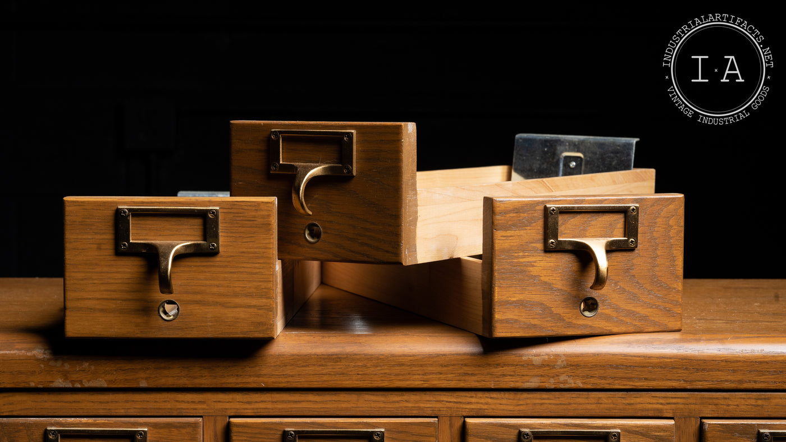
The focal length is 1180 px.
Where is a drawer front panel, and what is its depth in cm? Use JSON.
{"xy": [191, 279], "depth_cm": 92.6}
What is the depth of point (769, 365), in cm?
95.7
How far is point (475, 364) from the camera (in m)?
0.960
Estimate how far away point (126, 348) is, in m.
0.961
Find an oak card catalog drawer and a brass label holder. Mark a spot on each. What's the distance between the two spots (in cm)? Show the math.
Oak card catalog drawer: pixel (381, 190), depth ≈ 94.7 cm
Brass label holder: pixel (167, 245), depth ≈ 91.6 cm
Offset across the image ≈ 17.3 cm
Depth offset = 94.7 - 91.6 = 3.1 cm
Distance = sqrt(offset across the image^2 + depth offset^2) = sqrt(17.3^2 + 3.1^2) = 17.6 cm
